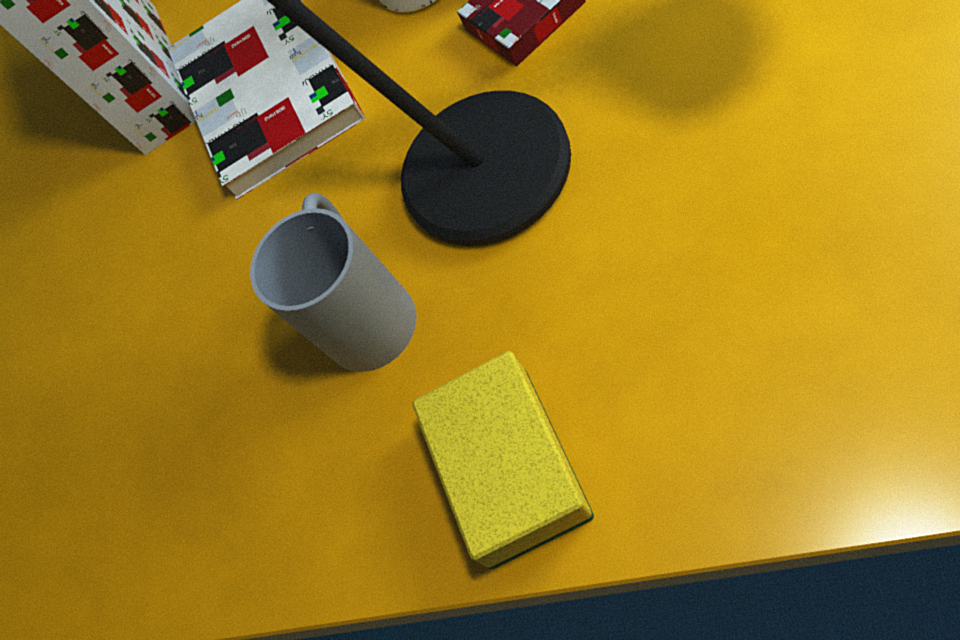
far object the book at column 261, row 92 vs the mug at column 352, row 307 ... The book
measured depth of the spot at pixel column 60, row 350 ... 0.76 metres
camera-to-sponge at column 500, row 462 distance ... 0.55 metres
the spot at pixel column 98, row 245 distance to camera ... 0.79 metres
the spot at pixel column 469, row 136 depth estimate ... 0.69 metres
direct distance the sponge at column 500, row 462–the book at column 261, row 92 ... 0.40 metres
